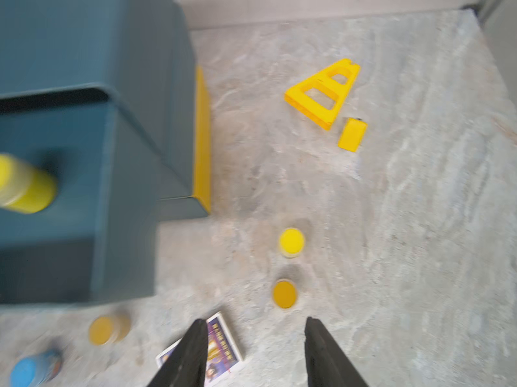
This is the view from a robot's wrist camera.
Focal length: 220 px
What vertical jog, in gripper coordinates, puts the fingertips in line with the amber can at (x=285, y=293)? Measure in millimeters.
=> Down 127mm.
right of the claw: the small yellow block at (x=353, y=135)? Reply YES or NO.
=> YES.
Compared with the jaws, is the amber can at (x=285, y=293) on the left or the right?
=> Right.
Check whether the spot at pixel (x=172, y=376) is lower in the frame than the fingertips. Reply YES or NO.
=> YES.
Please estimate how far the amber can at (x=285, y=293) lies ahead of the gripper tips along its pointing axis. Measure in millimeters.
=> Approximately 131mm.
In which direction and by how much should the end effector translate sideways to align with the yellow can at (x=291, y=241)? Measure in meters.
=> Right 0.044m.
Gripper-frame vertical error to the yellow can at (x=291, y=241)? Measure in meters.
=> Down 0.086m.
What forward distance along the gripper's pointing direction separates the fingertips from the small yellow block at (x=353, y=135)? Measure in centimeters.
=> Approximately 28.6cm.
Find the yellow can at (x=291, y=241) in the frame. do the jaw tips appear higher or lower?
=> Lower.
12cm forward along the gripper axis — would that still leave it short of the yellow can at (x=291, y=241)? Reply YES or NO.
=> YES.
